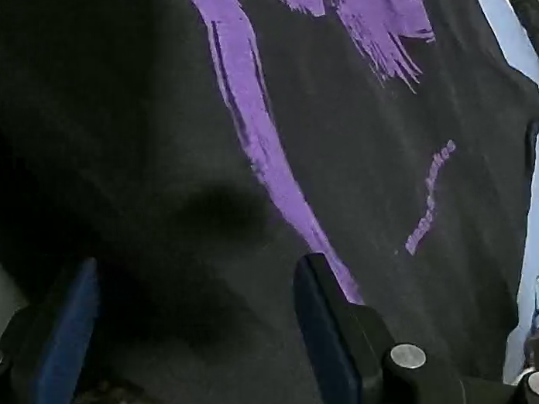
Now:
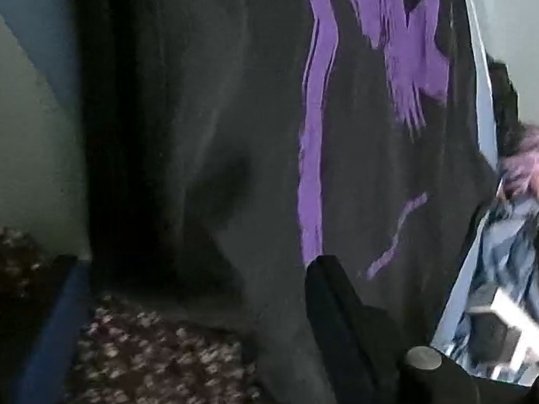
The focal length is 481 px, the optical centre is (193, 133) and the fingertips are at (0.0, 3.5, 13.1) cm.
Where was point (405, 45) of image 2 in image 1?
out of view
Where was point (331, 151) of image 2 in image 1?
[298, 148]
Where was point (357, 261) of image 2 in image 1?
[385, 242]
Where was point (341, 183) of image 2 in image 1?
[329, 173]
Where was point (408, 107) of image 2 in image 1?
[394, 59]
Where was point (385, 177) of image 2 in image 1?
[391, 144]
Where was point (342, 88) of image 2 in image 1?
[287, 78]
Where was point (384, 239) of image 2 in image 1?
[414, 207]
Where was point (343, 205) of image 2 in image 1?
[341, 195]
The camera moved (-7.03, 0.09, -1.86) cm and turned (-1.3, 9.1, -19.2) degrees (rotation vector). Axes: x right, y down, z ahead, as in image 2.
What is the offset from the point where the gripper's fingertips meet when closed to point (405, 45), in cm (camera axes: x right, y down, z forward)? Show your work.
Match in image 1: out of view, so can't triangulate
Depth: about 31.2 cm
Right of the camera: about 15.0 cm
Down from the camera: about -6.2 cm
From the fingertips = (right, down, depth) - fingertips = (15.0, -6.2, 31.2) - (0.0, 3.5, 13.1) = (15.0, -9.7, 18.1) cm
Is that point where the fingertips would close? no
